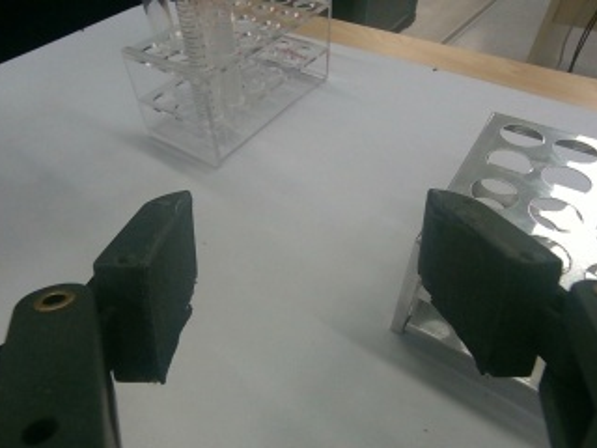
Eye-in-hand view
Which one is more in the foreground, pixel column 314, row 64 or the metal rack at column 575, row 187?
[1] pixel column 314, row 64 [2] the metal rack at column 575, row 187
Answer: [2] the metal rack at column 575, row 187
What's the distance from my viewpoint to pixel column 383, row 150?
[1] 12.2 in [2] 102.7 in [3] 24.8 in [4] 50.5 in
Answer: [1] 12.2 in
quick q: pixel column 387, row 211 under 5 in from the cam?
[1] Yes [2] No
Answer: [2] No
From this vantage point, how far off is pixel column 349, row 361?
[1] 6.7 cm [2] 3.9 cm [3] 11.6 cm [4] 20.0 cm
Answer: [4] 20.0 cm
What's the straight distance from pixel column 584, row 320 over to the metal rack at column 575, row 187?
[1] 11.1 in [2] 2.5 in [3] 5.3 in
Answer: [3] 5.3 in
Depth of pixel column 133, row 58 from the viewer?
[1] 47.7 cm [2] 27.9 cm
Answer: [2] 27.9 cm
